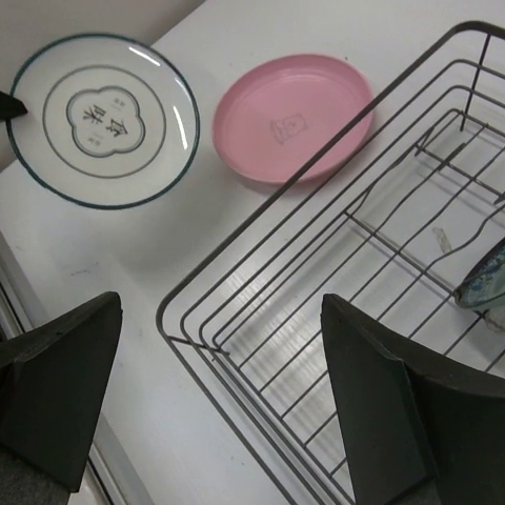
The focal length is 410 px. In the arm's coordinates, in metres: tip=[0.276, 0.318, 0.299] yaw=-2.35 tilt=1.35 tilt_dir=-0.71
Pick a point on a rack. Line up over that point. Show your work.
Rack: at (461, 157)
Where the gripper would land: (314, 399)
Gap right in the image ≈ 0.180 m
Gap up in the image ≈ 0.242 m
Image right, in the arm's axes = (cos(yaw), sin(yaw)) = (cos(-2.35), sin(-2.35)) = (-0.703, -0.711)
Image up, in the arm's axes = (-sin(yaw), cos(yaw)) = (0.711, -0.703)
Move = gap right × image right + gap up × image up = 0.180 × (-0.703, -0.711) + 0.242 × (0.711, -0.703) = (0.046, -0.298) m
Goal = tip + move = (0.276, 0.318) + (0.046, -0.298) = (0.322, 0.020) m
Distance to move = √(0.046² + (-0.298)²) = 0.302 m
Lined up already (within 0.02 m)? 0.302 ≥ 0.02, so no
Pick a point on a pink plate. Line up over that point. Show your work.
Pink plate: at (290, 104)
Where the gripper would land: (314, 399)
Gap right in the image ≈ 0.001 m
Gap up in the image ≈ 0.359 m
Image right, in the arm's axes = (cos(yaw), sin(yaw)) = (cos(-2.35), sin(-2.35)) = (-0.703, -0.711)
Image up, in the arm's axes = (-sin(yaw), cos(yaw)) = (0.711, -0.703)
Move = gap right × image right + gap up × image up = 0.001 × (-0.703, -0.711) + 0.359 × (0.711, -0.703) = (0.255, -0.253) m
Goal = tip + move = (0.276, 0.318) + (0.255, -0.253) = (0.531, 0.065) m
Distance to move = √(0.255² + (-0.253)²) = 0.359 m
Lined up already (within 0.02 m)? 0.359 ≥ 0.02, so no
